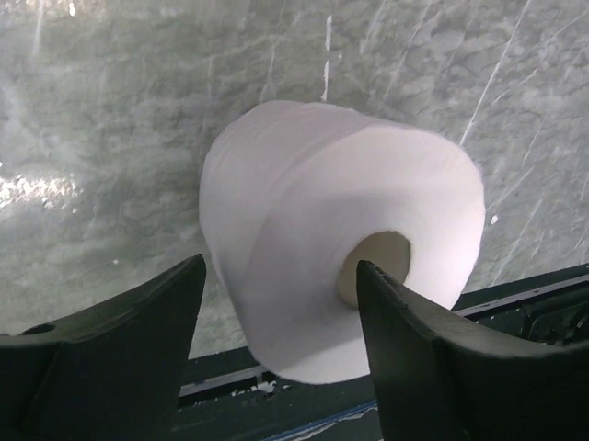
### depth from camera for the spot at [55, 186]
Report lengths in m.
0.18 meters

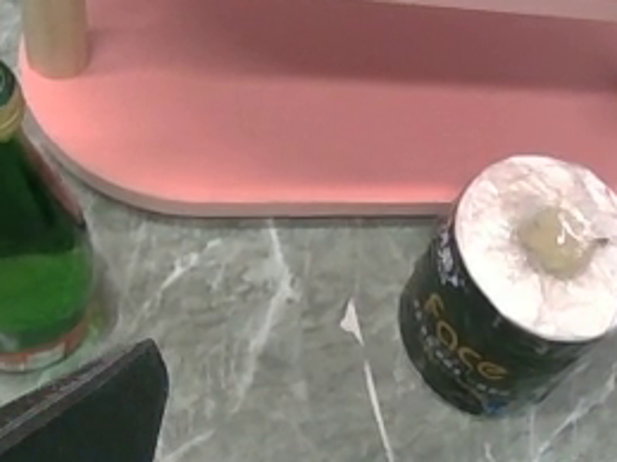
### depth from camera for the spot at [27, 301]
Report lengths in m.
0.40 meters

